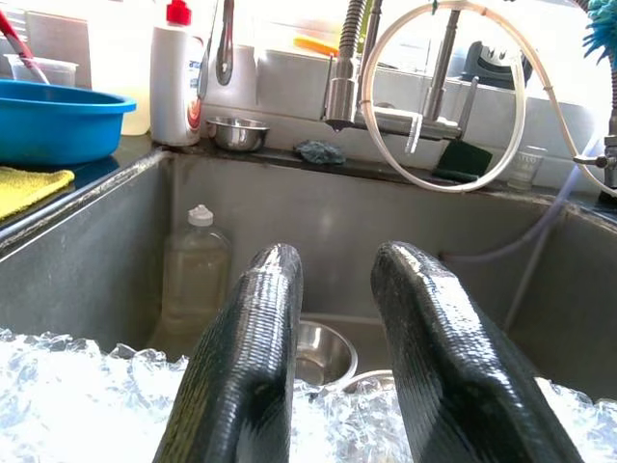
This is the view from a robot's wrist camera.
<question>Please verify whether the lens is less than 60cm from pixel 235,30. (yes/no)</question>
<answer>Yes</answer>
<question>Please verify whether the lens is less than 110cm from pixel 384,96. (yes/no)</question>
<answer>Yes</answer>
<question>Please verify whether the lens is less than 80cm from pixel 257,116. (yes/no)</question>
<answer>Yes</answer>
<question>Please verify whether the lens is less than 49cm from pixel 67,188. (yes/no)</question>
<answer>Yes</answer>
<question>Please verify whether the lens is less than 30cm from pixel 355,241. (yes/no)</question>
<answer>No</answer>
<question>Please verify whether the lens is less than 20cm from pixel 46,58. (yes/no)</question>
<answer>No</answer>
